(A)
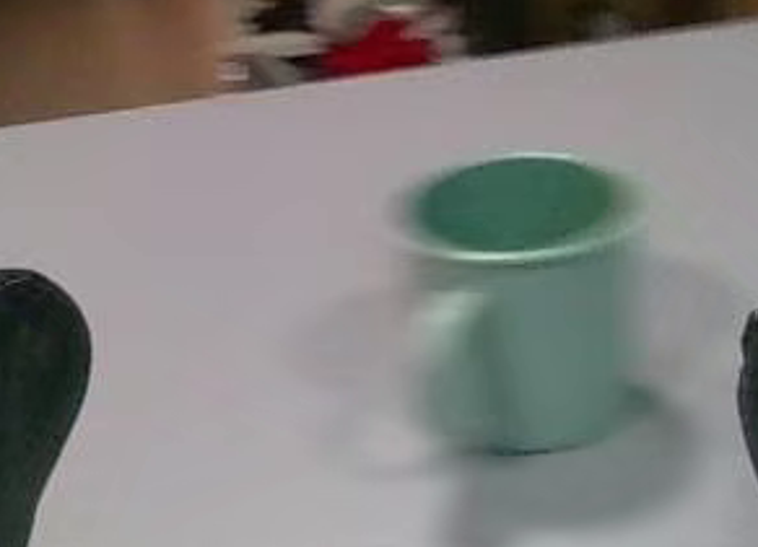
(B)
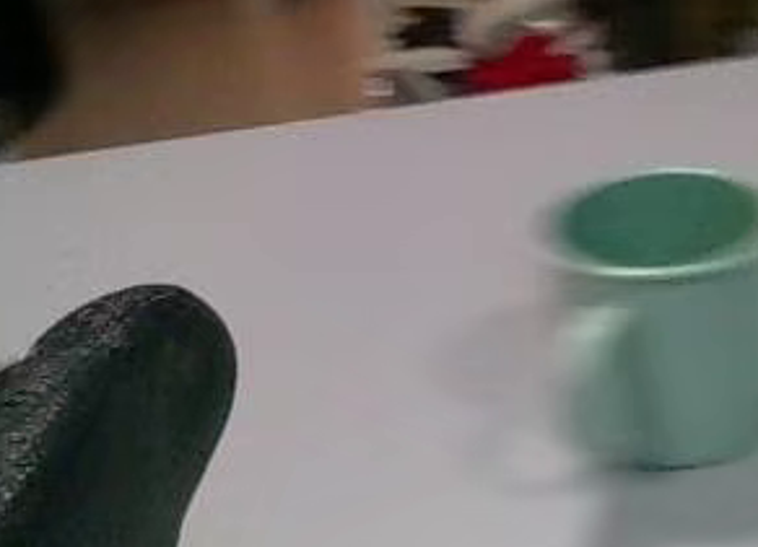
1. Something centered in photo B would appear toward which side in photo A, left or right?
left
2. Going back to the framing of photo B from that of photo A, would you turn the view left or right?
left
